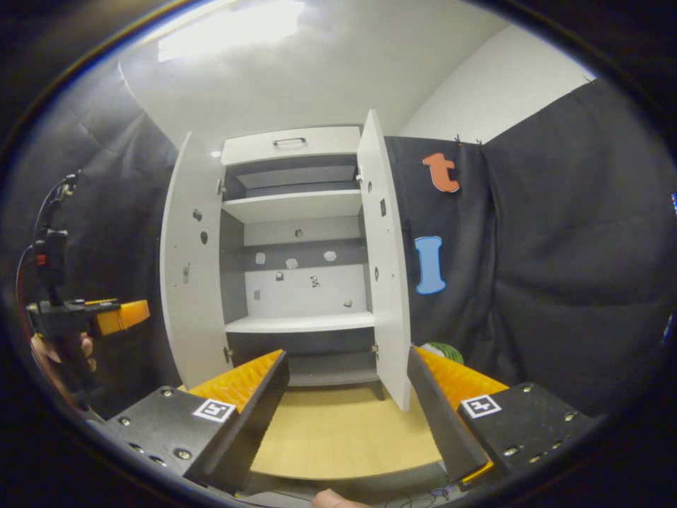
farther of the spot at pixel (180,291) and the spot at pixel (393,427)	spot at pixel (393,427)
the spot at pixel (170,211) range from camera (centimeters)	30
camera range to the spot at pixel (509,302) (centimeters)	91
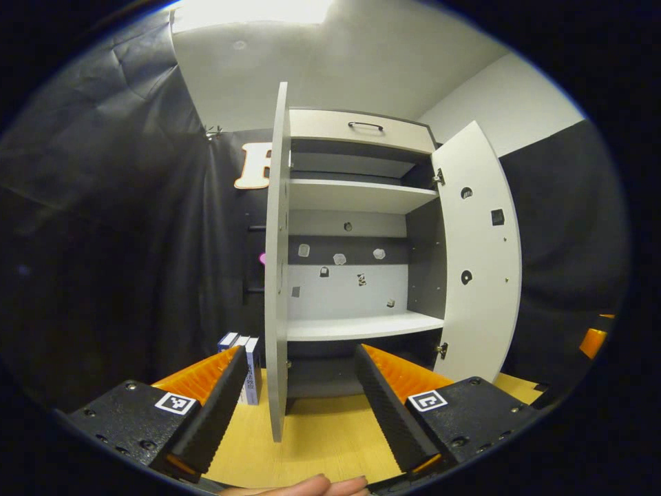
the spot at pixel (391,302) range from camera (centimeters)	37
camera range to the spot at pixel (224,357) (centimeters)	11
